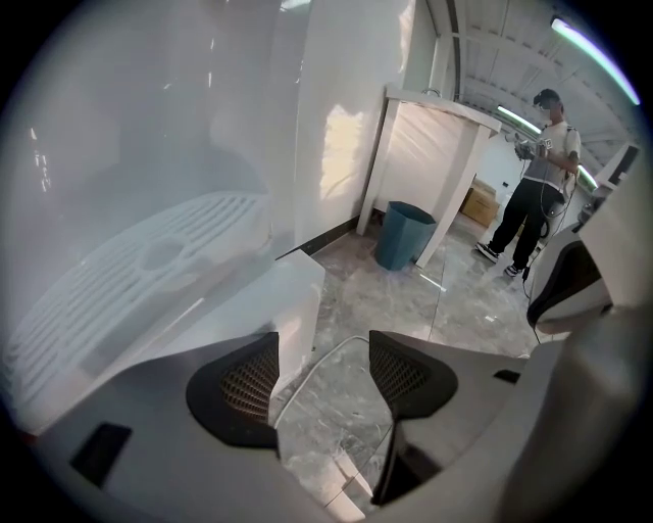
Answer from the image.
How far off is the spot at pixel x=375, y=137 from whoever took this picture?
62.3 centimetres.

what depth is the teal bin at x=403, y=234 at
59.6 centimetres.

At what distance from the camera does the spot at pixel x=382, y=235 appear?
70.9 centimetres.

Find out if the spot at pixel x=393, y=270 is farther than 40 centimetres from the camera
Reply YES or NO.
YES.

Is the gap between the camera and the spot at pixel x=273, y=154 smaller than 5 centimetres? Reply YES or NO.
NO.

